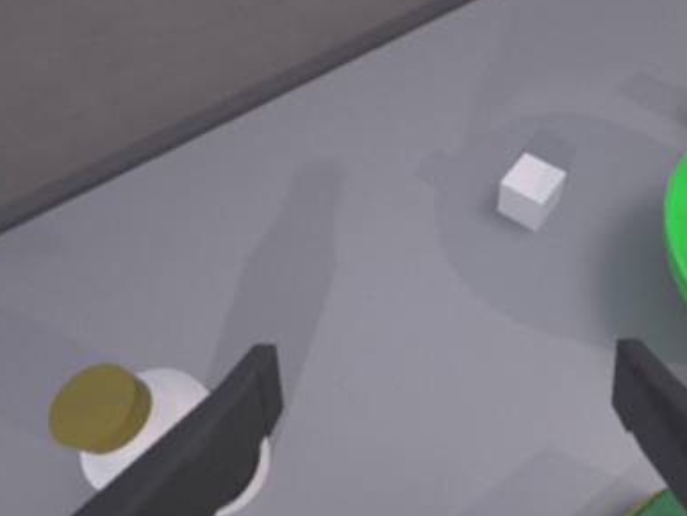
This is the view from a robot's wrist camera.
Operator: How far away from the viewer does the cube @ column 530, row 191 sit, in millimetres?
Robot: Around 324 mm.
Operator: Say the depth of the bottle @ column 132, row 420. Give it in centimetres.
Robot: Around 20.4 cm.
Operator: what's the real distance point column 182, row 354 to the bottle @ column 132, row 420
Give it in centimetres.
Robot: Around 14.7 cm.
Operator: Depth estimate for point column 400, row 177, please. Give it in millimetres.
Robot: Around 392 mm.
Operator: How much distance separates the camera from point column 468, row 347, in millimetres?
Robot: Around 312 mm.
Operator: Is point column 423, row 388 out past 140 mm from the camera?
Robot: Yes.
